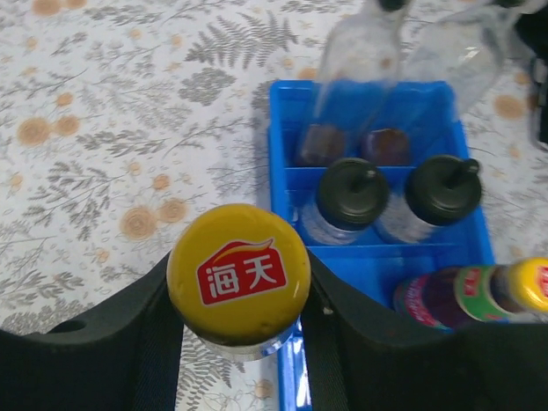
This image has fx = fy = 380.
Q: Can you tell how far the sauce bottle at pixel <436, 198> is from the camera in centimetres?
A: around 32 centimetres
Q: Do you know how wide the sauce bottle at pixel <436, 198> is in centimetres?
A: around 5 centimetres
